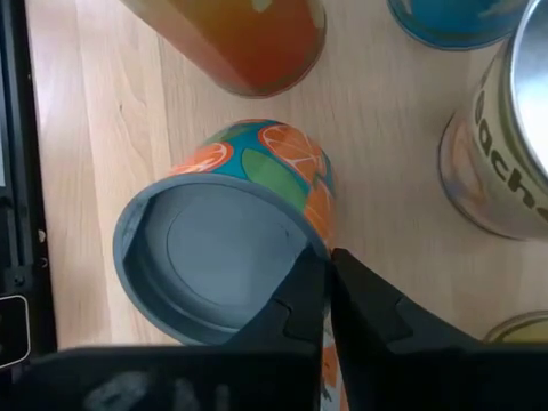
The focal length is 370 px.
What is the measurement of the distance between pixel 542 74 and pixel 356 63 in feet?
0.381

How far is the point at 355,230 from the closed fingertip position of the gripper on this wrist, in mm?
63

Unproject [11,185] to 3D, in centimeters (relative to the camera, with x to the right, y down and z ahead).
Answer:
(-19.3, -1.5, 28.2)

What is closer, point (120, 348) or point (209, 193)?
point (120, 348)

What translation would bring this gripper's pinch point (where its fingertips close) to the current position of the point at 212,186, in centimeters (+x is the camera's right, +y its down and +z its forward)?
(-3.5, -2.4, 0.5)

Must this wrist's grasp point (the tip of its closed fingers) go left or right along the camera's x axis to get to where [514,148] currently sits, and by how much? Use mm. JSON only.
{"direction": "right", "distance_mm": 30}

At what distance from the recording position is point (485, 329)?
0.148 meters

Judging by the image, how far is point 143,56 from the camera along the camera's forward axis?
25.6 cm

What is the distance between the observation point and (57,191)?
27.3cm

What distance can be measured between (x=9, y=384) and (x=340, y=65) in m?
0.307

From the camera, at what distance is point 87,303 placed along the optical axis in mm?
261

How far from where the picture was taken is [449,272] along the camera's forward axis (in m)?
0.153

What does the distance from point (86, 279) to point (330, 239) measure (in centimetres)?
21.8

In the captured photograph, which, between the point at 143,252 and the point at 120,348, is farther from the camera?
the point at 143,252

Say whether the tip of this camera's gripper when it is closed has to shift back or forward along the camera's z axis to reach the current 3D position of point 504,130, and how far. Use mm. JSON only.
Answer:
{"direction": "back", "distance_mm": 38}

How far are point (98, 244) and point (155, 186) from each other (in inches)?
7.28

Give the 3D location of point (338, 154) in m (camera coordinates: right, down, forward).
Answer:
(0.030, -0.024, 0.170)

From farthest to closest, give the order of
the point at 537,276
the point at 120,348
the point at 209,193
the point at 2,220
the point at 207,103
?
the point at 2,220
the point at 207,103
the point at 537,276
the point at 209,193
the point at 120,348

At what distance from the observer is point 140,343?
0.808 feet

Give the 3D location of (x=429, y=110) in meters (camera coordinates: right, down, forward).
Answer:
(0.070, -0.043, 0.160)

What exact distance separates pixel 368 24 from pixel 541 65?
123mm

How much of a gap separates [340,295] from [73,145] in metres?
0.254

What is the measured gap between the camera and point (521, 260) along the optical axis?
145 millimetres

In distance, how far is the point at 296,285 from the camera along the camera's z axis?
0.077 m

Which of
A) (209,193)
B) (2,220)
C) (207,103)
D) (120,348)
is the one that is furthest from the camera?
(2,220)

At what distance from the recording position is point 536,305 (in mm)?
143
